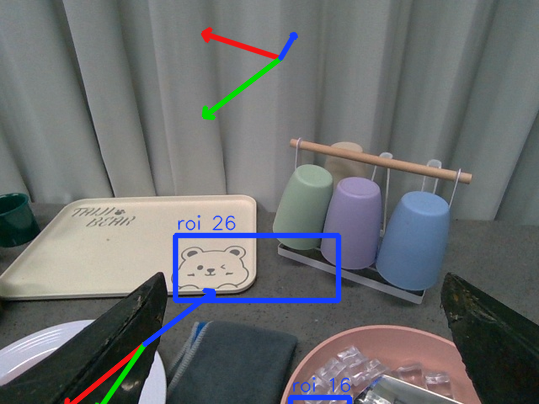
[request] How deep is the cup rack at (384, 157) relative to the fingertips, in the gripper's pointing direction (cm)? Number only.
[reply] 36.4
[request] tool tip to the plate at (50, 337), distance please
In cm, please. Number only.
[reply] 40.9
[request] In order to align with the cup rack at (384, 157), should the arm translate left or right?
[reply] right
